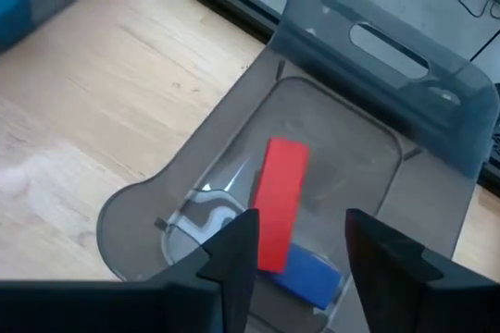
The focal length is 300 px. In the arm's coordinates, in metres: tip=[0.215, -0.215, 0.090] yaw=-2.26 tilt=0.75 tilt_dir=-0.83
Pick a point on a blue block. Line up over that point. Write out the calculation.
Blue block: at (309, 272)
Where the gripper would land: (269, 250)
Gap right in the image ~ 0.023 m
Gap up in the image ~ -0.014 m
Image right, in the arm's axes = (cos(yaw), sin(yaw)) = (cos(-2.26), sin(-2.26)) = (-0.636, -0.772)
Image up, in the arm's axes = (-sin(yaw), cos(yaw)) = (0.772, -0.636)
Move = gap right * image right + gap up * image up = 0.023 * (-0.636, -0.772) + (-0.014) * (0.772, -0.636) = (-0.025, -0.009) m
Goal = tip + move = (0.215, -0.215) + (-0.025, -0.009) = (0.190, -0.224) m
Length of the move = sqrt((-0.025)**2 + (-0.009)**2) = 0.027 m
Lined up before moving (within 0.02 m)? 0.027 >= 0.02, so no
